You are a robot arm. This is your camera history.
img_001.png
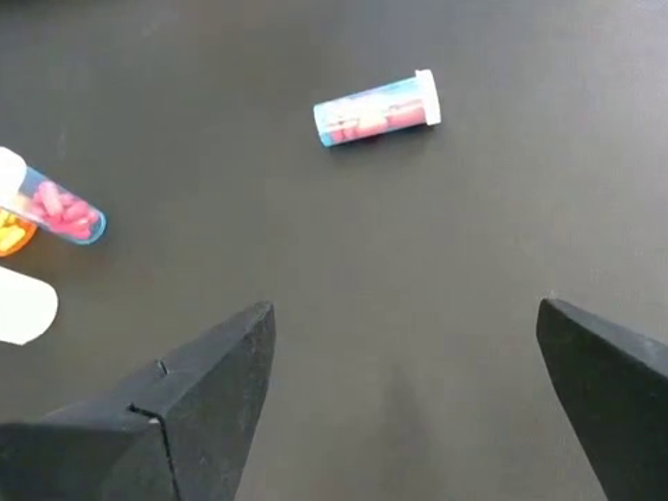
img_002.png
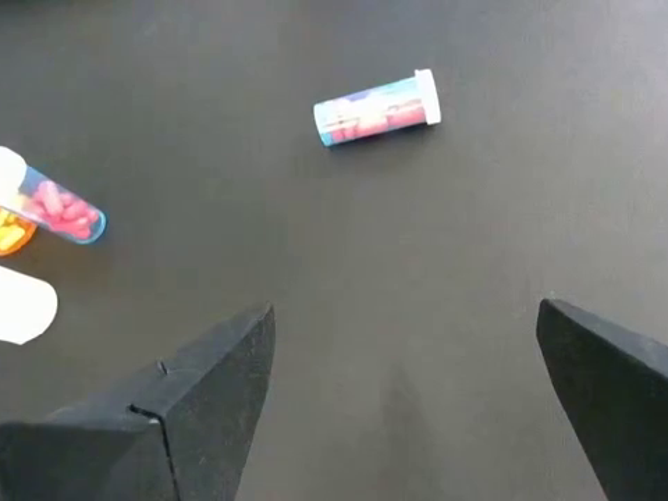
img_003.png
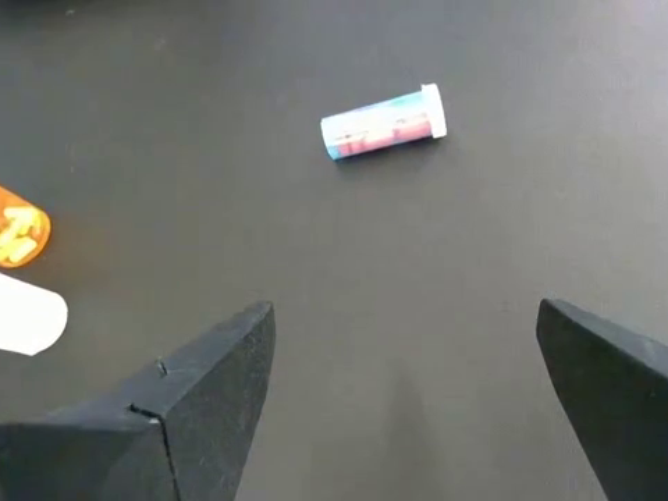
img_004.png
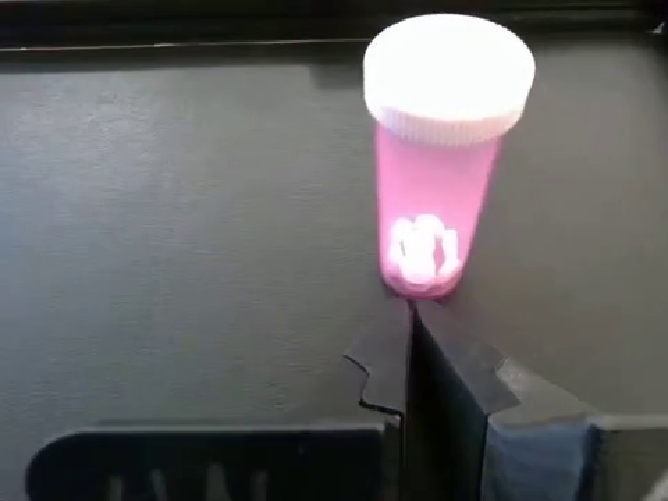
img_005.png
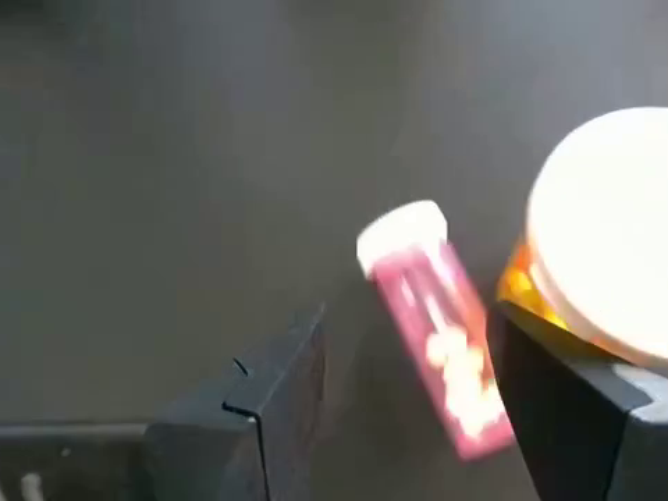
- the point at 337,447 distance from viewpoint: 13 cm
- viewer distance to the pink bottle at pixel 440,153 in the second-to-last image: 7 cm
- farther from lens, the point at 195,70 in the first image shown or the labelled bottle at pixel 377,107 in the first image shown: the point at 195,70 in the first image shown
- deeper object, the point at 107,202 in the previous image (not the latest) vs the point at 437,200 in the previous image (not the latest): the point at 107,202 in the previous image (not the latest)
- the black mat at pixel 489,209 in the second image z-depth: 21 cm
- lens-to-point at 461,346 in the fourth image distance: 8 cm
